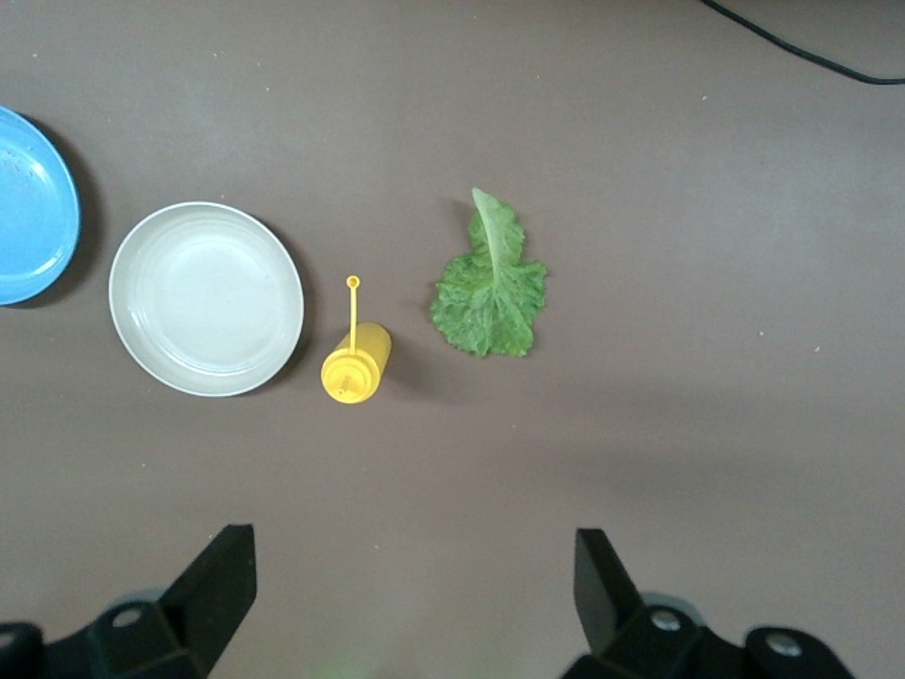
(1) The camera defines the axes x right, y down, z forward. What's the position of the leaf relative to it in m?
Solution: (0.036, -0.049, 0.554)
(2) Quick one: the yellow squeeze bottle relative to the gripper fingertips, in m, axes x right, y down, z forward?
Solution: (-0.070, -0.038, 0.273)
